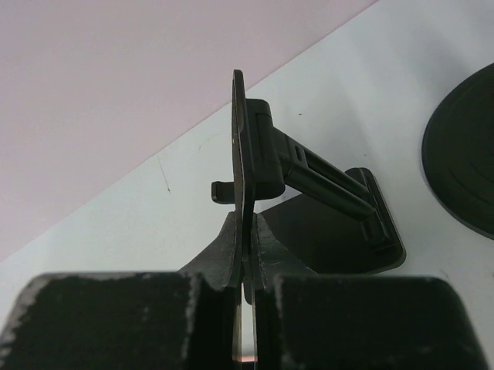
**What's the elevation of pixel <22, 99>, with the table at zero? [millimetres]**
146 mm

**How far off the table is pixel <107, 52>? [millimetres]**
122 mm

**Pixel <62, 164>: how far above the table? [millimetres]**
71 mm

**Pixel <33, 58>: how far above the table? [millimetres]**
158 mm

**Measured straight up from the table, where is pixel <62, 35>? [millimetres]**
154 mm

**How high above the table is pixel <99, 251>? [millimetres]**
0 mm

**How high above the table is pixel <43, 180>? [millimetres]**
73 mm

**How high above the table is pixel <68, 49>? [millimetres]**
145 mm

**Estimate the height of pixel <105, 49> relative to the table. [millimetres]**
125 mm

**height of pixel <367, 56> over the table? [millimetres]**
0 mm

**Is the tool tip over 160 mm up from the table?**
Nope

